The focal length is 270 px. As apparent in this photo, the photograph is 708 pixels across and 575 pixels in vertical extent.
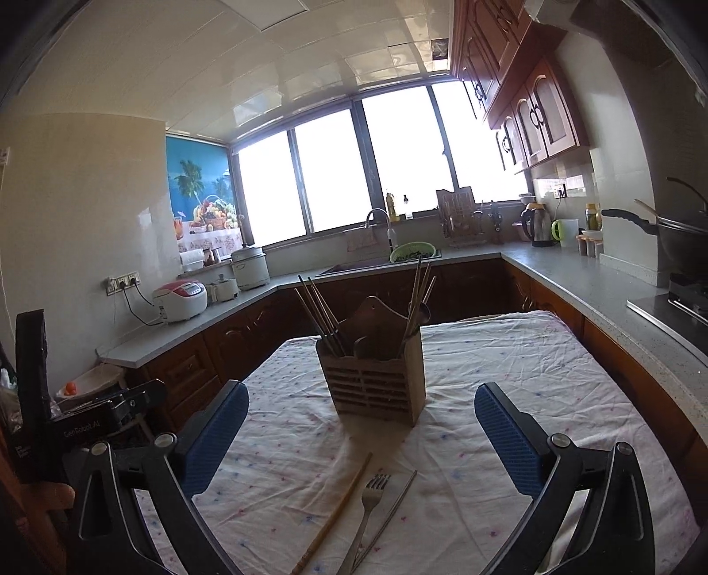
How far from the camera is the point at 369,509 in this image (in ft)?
0.77

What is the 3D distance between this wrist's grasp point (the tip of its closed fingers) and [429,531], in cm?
22.0

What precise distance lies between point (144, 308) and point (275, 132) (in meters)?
1.96

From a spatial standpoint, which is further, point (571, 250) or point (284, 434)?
point (571, 250)

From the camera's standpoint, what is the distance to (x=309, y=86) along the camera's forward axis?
1.66 meters

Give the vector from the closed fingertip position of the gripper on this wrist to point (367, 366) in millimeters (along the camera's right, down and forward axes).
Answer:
(10, 53, 250)

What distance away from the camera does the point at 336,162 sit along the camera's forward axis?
7.130 ft

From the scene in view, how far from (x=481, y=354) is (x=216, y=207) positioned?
2.45 m

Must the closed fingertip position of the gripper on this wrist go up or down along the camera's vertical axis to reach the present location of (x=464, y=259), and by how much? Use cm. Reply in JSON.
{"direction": "up", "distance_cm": 27.9}

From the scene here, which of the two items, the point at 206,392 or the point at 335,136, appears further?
the point at 335,136

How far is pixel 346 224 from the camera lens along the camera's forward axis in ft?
7.51

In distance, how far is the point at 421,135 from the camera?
1.92m

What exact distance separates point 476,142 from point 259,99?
1.82 m

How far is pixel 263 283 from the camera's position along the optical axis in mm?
1923

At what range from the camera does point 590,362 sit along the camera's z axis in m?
0.36

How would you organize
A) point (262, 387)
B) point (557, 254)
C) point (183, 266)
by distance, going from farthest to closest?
point (183, 266) → point (557, 254) → point (262, 387)

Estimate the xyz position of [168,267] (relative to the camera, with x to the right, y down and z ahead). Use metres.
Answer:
(-1.277, -0.244, 1.490)

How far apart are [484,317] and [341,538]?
62.5cm

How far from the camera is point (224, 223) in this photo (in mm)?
2230

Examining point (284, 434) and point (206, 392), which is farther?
point (206, 392)

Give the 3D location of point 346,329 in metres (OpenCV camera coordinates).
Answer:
(-0.022, 0.043, 0.454)

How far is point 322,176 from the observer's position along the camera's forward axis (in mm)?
2246

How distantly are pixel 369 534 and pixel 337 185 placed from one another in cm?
240.6

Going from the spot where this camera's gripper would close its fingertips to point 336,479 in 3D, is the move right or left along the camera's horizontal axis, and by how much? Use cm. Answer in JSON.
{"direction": "left", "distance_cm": 3.0}

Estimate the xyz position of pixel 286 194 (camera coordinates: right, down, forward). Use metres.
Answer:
(-0.690, -1.027, 2.365)

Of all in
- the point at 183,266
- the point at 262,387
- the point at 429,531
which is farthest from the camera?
the point at 183,266

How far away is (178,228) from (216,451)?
2.21 meters
